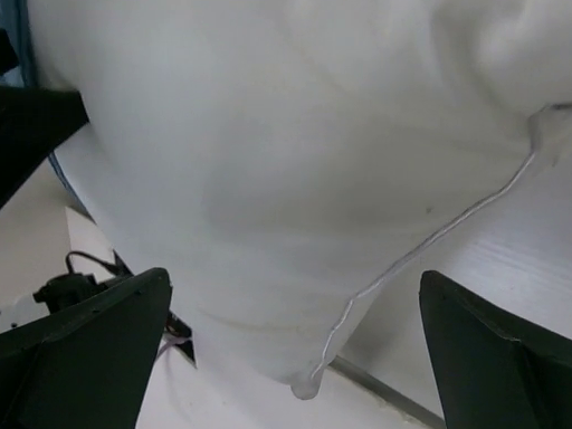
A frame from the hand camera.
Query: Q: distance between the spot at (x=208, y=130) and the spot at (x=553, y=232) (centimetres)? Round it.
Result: 19 cm
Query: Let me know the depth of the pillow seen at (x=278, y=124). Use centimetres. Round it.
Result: 18 cm
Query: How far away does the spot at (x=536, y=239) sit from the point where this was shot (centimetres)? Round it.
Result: 24 cm
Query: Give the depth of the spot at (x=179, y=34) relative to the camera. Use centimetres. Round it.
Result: 18 cm
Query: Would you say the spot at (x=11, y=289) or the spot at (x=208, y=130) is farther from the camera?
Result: the spot at (x=11, y=289)
